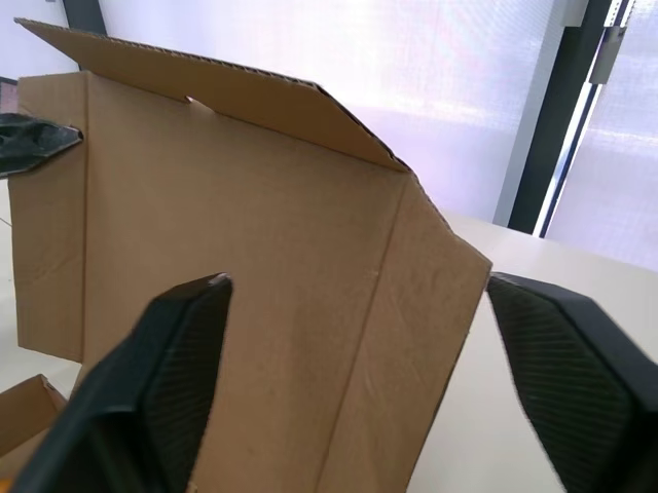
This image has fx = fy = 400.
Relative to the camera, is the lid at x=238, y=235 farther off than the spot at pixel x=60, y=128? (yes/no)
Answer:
no
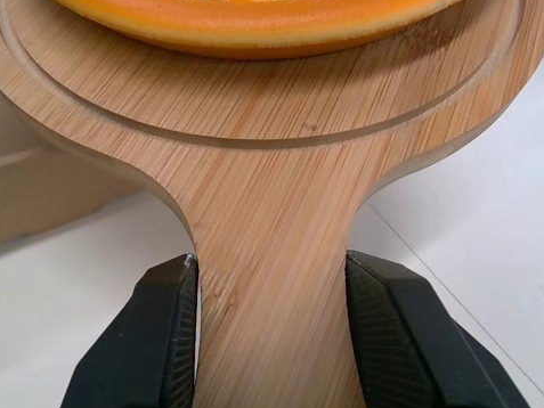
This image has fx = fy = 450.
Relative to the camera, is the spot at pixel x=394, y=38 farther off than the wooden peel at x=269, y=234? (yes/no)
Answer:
yes
